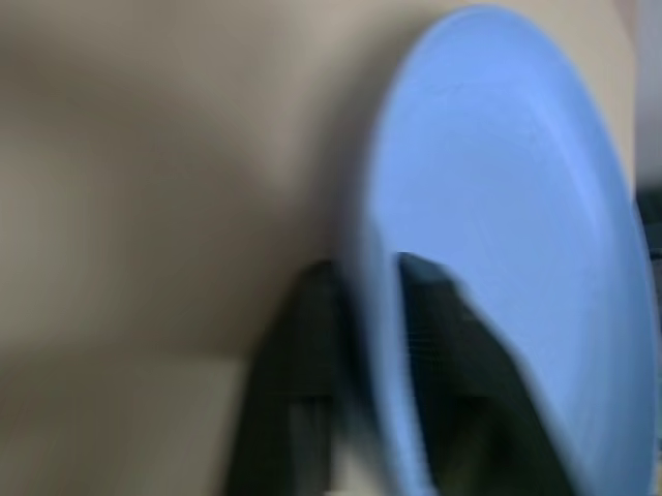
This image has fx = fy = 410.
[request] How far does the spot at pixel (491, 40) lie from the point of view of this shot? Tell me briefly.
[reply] It's roughly 140 millimeters from the lens.
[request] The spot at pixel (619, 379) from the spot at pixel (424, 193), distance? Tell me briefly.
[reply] About 143 millimeters, straight-line.
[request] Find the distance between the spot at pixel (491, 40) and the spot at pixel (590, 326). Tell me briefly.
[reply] Just about 133 millimeters.
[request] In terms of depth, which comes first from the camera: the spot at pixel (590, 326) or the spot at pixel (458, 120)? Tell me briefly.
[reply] The spot at pixel (458, 120), by the look of it.
